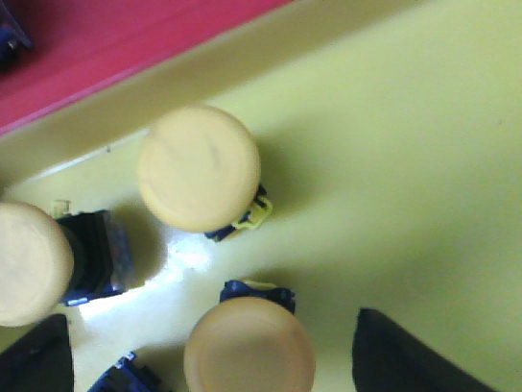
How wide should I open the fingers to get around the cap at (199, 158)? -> It's about 3.8 cm across.
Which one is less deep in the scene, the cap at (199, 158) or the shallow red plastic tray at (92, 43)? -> The cap, I think.
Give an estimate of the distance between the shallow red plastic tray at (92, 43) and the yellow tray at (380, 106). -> Looks like 13.7 cm.
